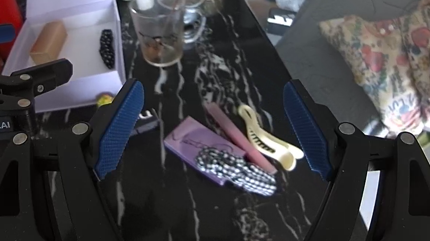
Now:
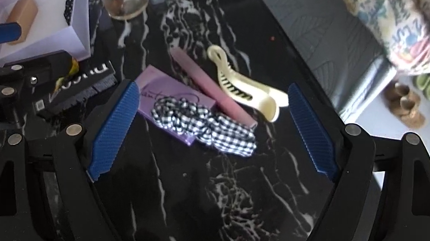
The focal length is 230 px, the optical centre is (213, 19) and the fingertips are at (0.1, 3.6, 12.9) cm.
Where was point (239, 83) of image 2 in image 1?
[266, 139]
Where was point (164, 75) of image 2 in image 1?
[202, 127]
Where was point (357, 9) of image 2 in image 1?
[363, 82]
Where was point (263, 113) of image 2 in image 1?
[281, 163]
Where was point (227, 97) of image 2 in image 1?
[254, 149]
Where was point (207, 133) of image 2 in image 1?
[242, 177]
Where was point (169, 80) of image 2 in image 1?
[206, 131]
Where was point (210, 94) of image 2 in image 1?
[240, 146]
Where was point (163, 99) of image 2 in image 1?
[207, 149]
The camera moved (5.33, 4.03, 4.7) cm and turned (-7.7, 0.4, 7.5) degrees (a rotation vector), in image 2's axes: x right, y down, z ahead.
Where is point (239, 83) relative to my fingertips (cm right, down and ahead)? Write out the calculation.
Match in image 1: (266, 139)
Lens distortion: too large to triangulate
Depth by eye ~ 20.9 cm
Right of the camera ~ 2.5 cm
Down from the camera ~ 6.0 cm
From the fingertips = (right, down, depth) - fingertips = (2.5, 6.0, 20.9) - (0.1, 3.6, 12.9) = (2.4, 2.4, 8.0) cm
Between the fingers? no
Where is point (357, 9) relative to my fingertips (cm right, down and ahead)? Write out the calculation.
Match in image 1: (363, 82)
Lens distortion: too large to triangulate
Depth by eye ~ 26.2 cm
Right of the camera ~ 19.1 cm
Down from the camera ~ -1.3 cm
From the fingertips = (right, down, depth) - fingertips = (19.1, -1.3, 26.2) - (0.1, 3.6, 12.9) = (19.0, -4.9, 13.3) cm
Between the fingers? no
